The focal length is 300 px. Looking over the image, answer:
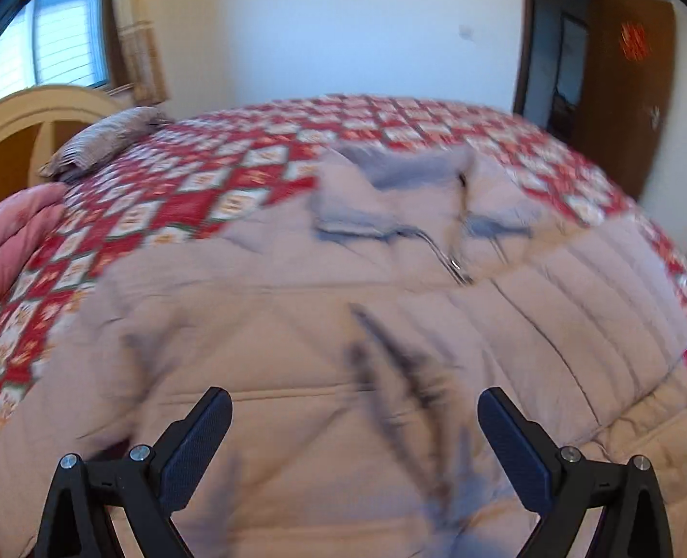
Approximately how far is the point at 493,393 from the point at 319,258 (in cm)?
18.7

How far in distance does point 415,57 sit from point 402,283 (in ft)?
6.66

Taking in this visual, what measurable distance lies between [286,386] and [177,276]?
139mm

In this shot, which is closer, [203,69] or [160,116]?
[160,116]

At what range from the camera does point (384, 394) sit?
0.15 meters

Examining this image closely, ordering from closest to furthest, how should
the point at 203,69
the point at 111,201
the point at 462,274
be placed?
the point at 462,274
the point at 111,201
the point at 203,69

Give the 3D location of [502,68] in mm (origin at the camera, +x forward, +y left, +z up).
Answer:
(1510, -1101, 1548)

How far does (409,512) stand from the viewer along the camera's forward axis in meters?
0.10

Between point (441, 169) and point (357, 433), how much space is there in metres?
0.34

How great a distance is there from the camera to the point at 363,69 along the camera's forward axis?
161.5cm

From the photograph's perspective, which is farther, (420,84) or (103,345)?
(420,84)

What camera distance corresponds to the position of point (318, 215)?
0.27m

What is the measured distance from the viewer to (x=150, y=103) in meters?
1.26

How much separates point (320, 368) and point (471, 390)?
8.7 centimetres

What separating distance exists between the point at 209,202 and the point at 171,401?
1.086ft

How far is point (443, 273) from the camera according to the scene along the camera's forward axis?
243mm

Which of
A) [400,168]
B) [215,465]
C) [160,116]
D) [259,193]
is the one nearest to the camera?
[215,465]

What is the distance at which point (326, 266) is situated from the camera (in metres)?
0.25

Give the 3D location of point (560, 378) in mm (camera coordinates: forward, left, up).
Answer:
(145, -139, -61)

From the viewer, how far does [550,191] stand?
0.42 meters

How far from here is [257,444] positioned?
133mm

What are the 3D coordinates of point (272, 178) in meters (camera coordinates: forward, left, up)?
(0.456, 0.115, 0.165)

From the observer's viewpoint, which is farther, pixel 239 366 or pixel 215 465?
pixel 239 366
